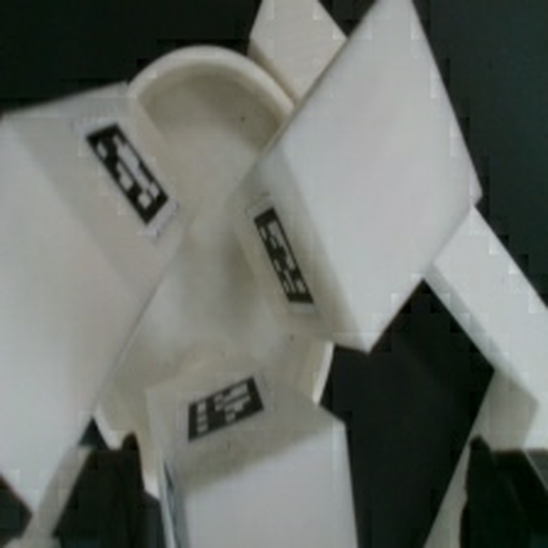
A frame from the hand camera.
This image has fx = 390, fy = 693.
Prompt: Which is closer to the camera if you compare the surface at column 532, row 299 and the surface at column 77, row 407?
Response: the surface at column 77, row 407

Prompt: Not the pixel distance, the real one: how far is the surface at column 167, row 189 from the surface at column 77, row 407 (m)?
Response: 0.050 meters

Prompt: how far the surface at column 532, row 299 from the surface at column 148, row 216
I need it in m.
Response: 0.156 meters

Prompt: Give me the range from the camera to the surface at column 260, row 338. I need it in m.
Response: 0.175 meters

Prompt: Which is the more distant of the surface at column 316, row 69 and the surface at column 148, row 216?
Response: the surface at column 316, row 69

Prompt: Which of the surface at column 123, row 262 or the surface at column 167, row 189 is the shorter distance from the camera?
Response: the surface at column 123, row 262

